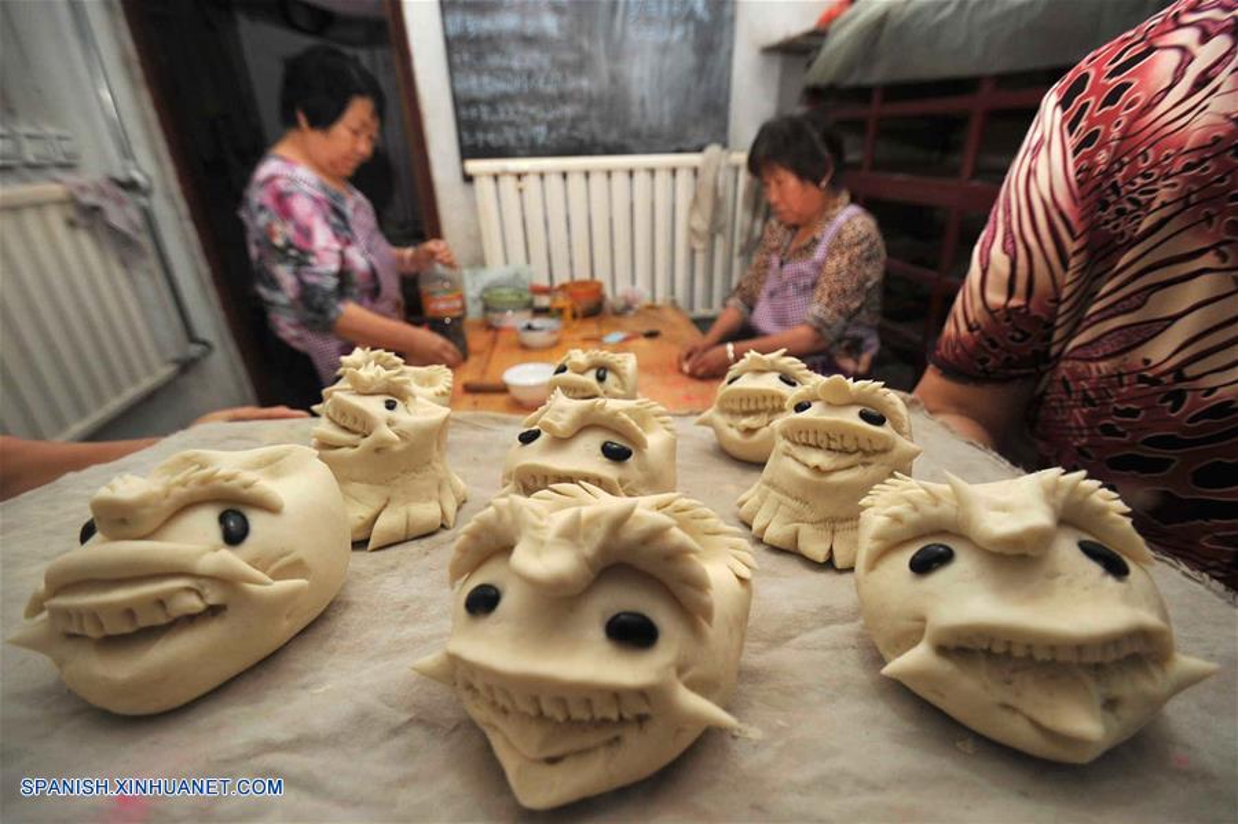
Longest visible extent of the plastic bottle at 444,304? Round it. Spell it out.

one foot

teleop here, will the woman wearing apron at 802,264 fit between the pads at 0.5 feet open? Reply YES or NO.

NO

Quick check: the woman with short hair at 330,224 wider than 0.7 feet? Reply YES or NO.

YES

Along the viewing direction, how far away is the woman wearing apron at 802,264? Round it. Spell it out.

seven feet

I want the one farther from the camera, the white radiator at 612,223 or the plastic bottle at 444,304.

the white radiator

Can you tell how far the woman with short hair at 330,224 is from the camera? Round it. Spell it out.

six feet

